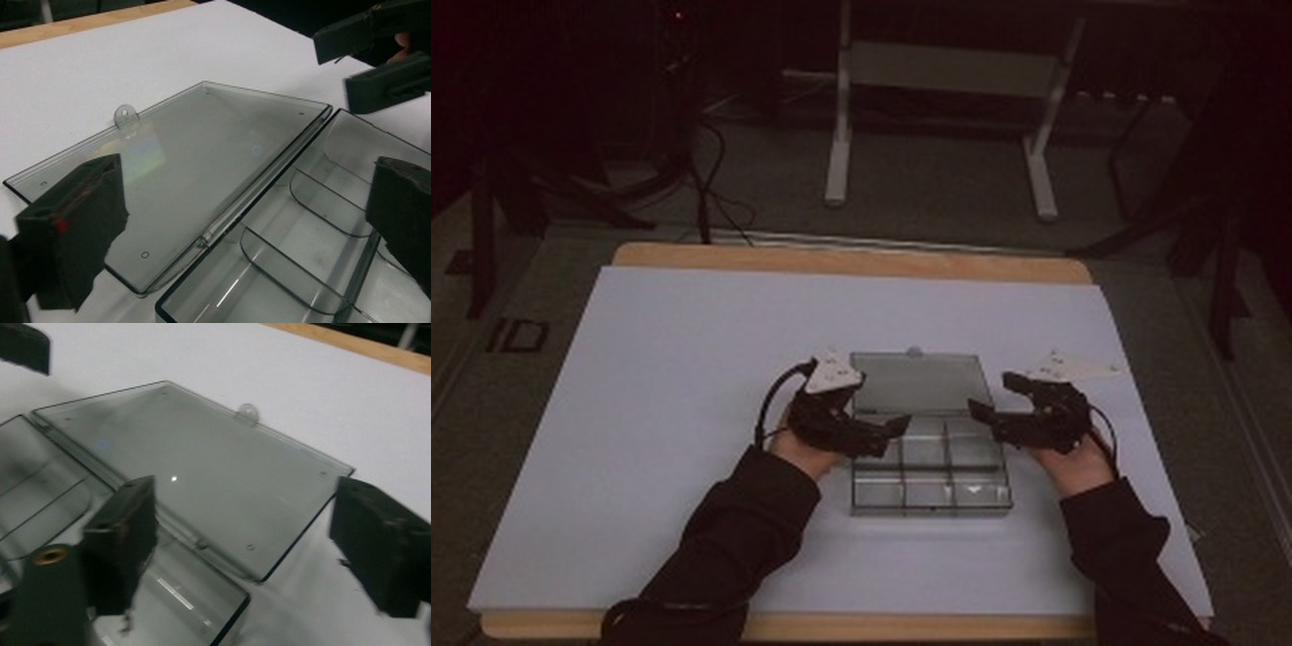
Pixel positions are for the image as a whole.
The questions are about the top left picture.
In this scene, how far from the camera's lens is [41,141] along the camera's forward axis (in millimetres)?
205

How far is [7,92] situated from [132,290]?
19.8 cm

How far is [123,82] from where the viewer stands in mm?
271

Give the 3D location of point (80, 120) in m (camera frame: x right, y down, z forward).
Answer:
(-0.104, -0.032, 0.226)

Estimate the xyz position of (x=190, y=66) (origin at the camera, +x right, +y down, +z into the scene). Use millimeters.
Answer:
(-26, -102, 313)

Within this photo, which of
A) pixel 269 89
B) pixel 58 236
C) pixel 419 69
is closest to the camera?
pixel 58 236

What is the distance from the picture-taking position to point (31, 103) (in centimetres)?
23.1

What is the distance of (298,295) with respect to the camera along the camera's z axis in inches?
6.07

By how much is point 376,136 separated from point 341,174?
7.9 centimetres

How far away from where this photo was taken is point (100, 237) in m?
0.079

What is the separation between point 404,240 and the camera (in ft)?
0.252

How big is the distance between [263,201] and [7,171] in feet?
0.537

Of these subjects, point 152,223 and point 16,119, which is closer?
point 152,223

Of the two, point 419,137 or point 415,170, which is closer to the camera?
point 415,170

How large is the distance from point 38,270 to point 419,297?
0.193m

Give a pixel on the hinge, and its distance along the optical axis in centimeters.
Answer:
(257, 195), 14.1 centimeters

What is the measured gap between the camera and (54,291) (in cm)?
6.4

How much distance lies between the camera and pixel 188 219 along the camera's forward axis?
0.178 meters
